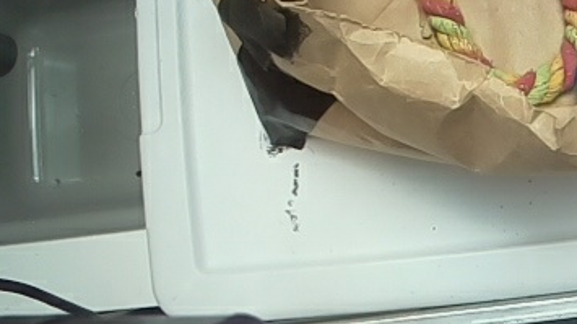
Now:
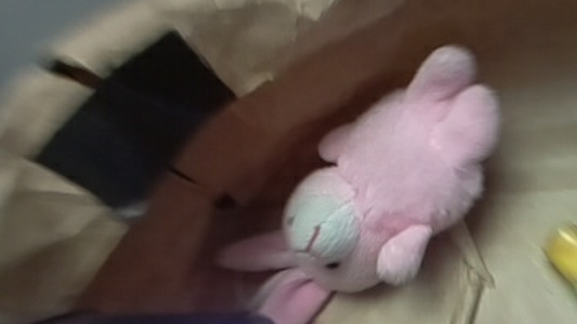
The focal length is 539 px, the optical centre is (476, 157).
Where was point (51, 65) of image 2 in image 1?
out of view
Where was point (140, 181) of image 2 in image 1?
out of view
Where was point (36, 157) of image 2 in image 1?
out of view
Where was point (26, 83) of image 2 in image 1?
out of view
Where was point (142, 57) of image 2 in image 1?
out of view
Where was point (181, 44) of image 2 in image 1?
out of view
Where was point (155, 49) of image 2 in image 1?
out of view
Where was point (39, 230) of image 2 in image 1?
out of view
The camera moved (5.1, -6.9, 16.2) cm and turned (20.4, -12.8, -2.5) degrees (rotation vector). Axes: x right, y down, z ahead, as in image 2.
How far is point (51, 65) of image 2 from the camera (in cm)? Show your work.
Same point in image 1: out of view, so can't triangulate
Depth ≈ 10.2 cm
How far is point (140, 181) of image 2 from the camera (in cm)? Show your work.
Same point in image 1: out of view, so can't triangulate
Depth ≈ 10.6 cm
